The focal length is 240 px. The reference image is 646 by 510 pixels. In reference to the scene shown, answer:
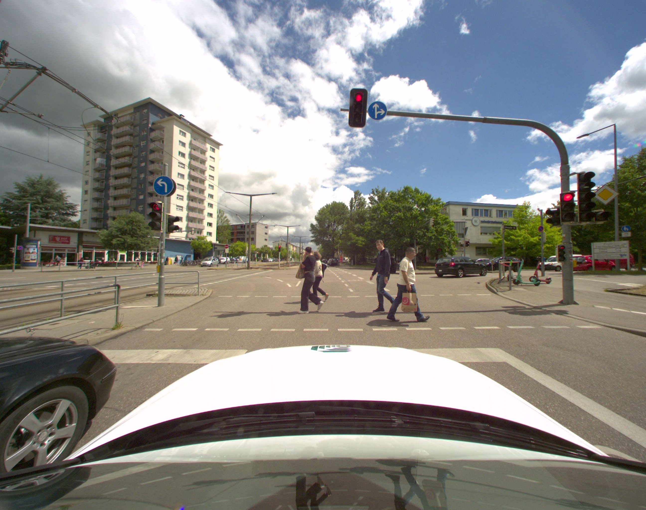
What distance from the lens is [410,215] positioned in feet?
130

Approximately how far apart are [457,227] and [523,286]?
31981mm

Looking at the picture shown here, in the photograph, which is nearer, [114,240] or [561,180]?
[561,180]

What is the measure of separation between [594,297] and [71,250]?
62261 mm

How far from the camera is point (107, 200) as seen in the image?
6686 centimetres

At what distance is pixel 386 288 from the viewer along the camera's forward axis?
20.7ft

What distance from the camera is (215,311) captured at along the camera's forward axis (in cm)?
673

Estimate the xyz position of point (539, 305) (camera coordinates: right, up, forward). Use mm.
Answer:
(5900, -1436, 6721)

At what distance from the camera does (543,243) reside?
34.5 metres

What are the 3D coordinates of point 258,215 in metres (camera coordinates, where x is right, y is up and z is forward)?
(-8.95, 4.83, 31.29)

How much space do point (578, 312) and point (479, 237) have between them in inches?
1551

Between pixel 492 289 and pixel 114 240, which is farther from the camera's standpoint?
pixel 114 240

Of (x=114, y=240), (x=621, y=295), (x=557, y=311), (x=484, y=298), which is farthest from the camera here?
(x=114, y=240)

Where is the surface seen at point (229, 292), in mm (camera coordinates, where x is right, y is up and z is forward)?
(-4068, -1613, 10070)

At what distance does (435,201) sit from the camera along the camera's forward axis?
115 ft

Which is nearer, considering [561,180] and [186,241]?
[561,180]

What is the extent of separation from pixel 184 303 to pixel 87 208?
8770cm

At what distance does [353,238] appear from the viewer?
43322 mm

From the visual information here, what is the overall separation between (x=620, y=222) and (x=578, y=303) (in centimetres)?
1785

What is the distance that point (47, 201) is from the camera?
5207 centimetres

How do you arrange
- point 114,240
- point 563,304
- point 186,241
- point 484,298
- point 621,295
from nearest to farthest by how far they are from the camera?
point 563,304, point 484,298, point 621,295, point 114,240, point 186,241

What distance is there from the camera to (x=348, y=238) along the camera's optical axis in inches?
1905

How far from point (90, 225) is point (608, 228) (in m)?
100
